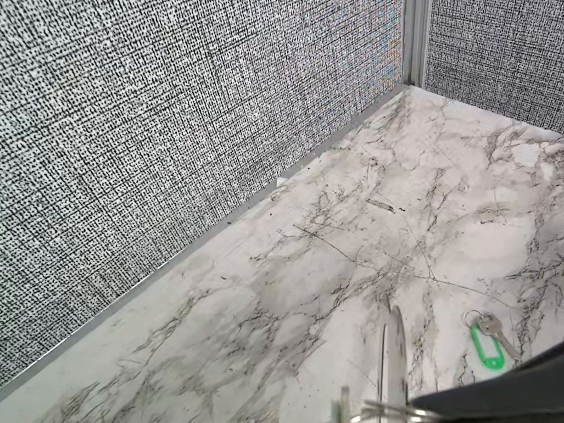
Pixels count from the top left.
Operator: I need to know which is nearer the camera, point (224, 149) or point (79, 107).
Robot: point (79, 107)
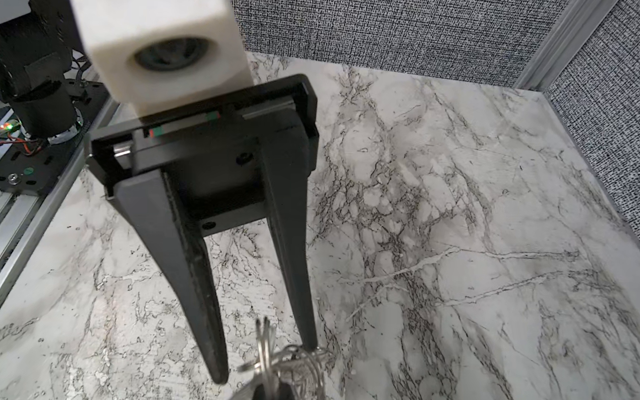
Operator: I need to know which is nearer the camera, point (378, 264) or point (301, 68).
Robot: point (378, 264)
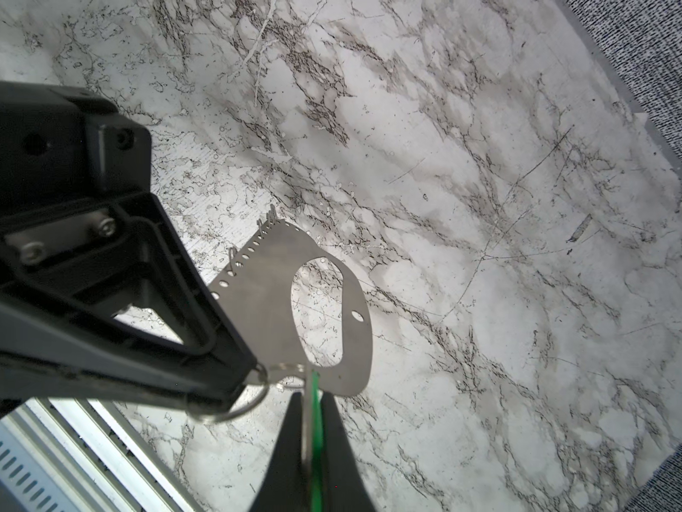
Operator: I need to know which is nearer the camera, point (37, 336) or point (397, 434).
Robot: point (37, 336)
